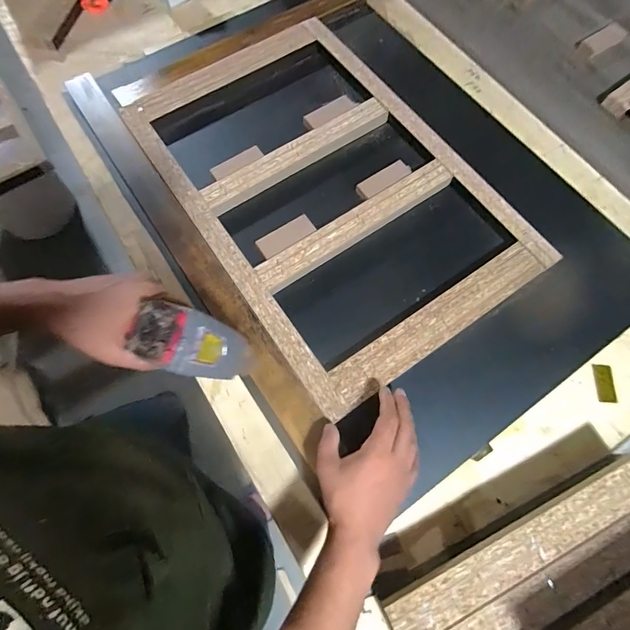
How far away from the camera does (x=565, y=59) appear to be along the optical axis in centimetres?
69.1

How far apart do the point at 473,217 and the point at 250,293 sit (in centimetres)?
32.4

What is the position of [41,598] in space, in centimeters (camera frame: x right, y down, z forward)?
(-13.1, 13.6, 19.1)

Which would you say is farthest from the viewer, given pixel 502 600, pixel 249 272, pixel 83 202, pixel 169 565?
pixel 83 202

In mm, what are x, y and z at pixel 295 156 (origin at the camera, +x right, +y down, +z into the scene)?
(-29, -233, 587)

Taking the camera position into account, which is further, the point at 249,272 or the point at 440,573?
the point at 249,272

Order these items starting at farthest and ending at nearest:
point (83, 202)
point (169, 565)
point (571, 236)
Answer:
point (83, 202), point (571, 236), point (169, 565)

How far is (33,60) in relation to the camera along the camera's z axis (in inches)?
27.21

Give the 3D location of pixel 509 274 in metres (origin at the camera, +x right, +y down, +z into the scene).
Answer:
(0.252, -0.052, 0.522)

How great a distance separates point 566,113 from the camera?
25.87 inches

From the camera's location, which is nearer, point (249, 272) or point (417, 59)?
point (249, 272)

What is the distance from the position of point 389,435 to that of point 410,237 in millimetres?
286

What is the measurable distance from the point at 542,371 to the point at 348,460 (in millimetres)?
288

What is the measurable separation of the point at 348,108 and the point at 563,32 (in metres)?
0.443

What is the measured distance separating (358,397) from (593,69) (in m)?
0.697

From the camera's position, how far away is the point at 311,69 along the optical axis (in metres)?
0.658

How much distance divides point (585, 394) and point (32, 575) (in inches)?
22.19

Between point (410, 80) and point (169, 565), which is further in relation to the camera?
point (410, 80)

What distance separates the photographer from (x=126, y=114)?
1.989 feet

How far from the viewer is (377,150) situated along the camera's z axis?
616mm

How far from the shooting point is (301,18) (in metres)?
0.700

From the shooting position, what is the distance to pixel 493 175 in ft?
2.084

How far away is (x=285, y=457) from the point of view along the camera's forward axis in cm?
47.3
